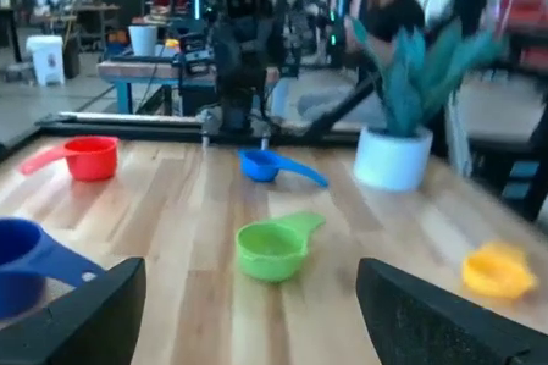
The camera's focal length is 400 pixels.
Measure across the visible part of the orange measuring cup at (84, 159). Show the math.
Actual span ≈ 11.8 cm
Opposite edges: (27, 159), (116, 159)
Span in the image = 116 − 27 = 89 px
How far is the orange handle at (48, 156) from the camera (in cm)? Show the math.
Actual span ≈ 6.4 cm
Opposite edges: (20, 170), (65, 149)
Span in the image = √((65 − 20)² + (170 − 149)²) = 50 px
Depth = focal length × actual span ÷ span in the image = 400 × 6.4 ÷ 50 = 51.2 cm
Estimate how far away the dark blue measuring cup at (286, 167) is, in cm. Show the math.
Actual span ≈ 10.7 cm
Opposite edges: (241, 164), (314, 169)
Span in the image = √((314 − 241)² + (169 − 164)²) = 73 px
Depth = focal length × actual span ÷ span in the image = 400 × 10.7 ÷ 73 = 58.6 cm
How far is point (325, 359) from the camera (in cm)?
29.1
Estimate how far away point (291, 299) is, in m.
0.350
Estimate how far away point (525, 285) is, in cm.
34.4
